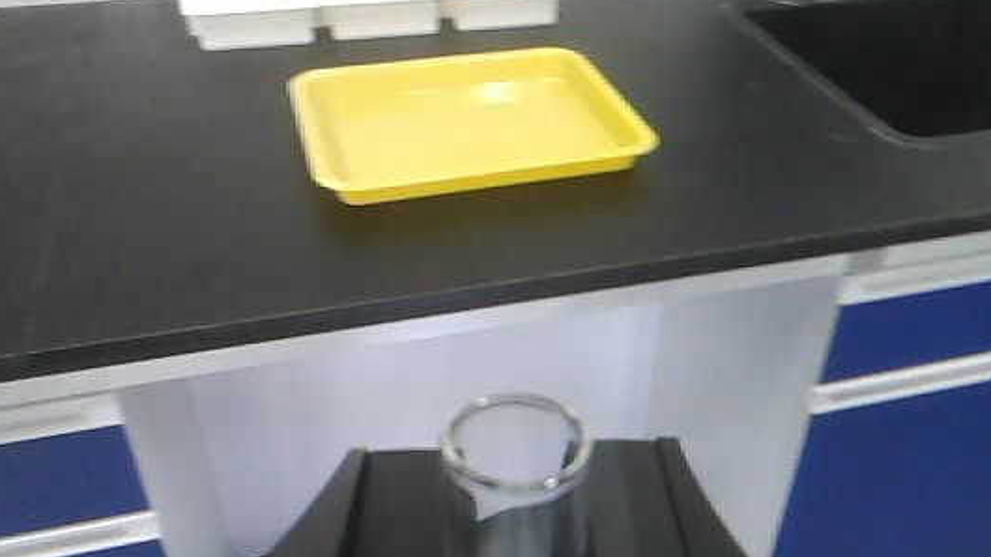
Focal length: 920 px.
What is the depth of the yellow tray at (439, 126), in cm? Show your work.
True size: about 32.9 cm
Edge pixels: (302, 140), (630, 107)
Apparent size = sqrt((630 - 302)^2 + (140 - 107)^2) = 330 px
Distance = focal length * true size / apparent size = 920 * 32.9 / 330 = 91.7 cm
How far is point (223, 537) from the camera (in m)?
1.282
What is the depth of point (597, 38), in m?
1.164
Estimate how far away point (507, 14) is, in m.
1.175
